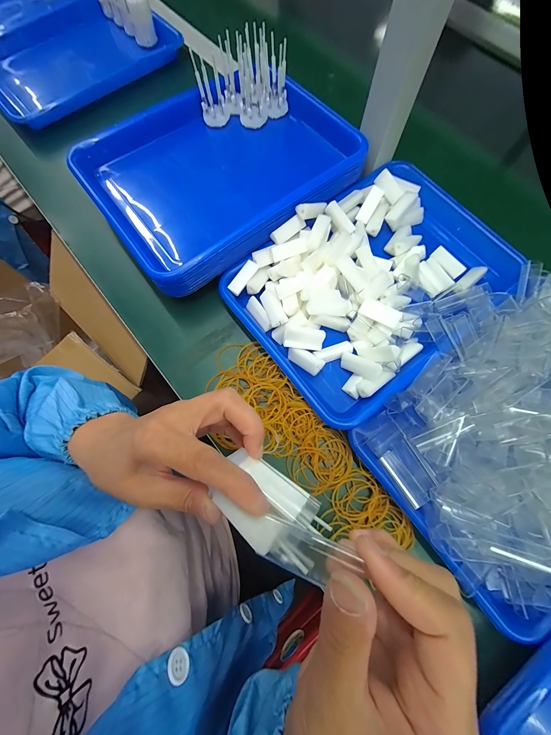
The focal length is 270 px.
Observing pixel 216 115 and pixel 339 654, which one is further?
pixel 216 115

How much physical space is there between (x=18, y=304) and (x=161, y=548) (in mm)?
599

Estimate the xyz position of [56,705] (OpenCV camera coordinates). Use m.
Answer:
(-0.122, 0.188, 0.152)

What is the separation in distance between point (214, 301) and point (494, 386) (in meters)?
0.341

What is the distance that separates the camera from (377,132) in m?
0.349

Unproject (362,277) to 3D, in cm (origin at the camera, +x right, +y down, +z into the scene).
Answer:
(10.7, -11.0, 33.3)

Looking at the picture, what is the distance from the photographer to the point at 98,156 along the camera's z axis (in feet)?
1.221

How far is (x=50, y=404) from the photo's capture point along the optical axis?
23.1 cm

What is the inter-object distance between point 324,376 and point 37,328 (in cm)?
65.3

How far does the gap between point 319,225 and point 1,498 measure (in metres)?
0.386

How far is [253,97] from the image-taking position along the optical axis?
1.294 feet

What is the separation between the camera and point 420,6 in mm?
258

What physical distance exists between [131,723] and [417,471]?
11.32 inches

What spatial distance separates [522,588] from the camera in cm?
24.4

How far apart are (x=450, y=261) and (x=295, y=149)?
316 mm

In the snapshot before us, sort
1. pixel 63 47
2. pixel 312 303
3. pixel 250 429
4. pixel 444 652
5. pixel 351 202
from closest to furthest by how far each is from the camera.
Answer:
pixel 444 652, pixel 250 429, pixel 312 303, pixel 351 202, pixel 63 47

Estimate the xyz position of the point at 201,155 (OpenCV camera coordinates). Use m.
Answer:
(-0.118, -0.337, 0.432)

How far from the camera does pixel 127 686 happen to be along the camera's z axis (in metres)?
0.173

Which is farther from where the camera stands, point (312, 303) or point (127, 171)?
point (127, 171)

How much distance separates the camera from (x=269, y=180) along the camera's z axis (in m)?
0.501

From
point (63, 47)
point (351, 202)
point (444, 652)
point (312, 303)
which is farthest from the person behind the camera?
point (63, 47)

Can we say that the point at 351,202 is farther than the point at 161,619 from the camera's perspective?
Yes

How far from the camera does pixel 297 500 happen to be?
166 millimetres
